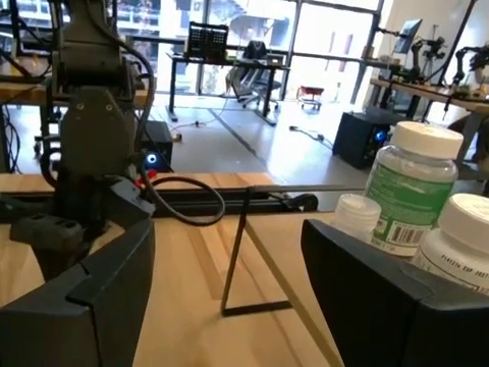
> Looking at a transparency of this image from the side where it reads correctly, is the white labelled bottle at pixel (470,250) to the right or left?
right
> Which of the image's two halves, right or left, should you print if you want the white cap at pixel (488,224) in the print?
right
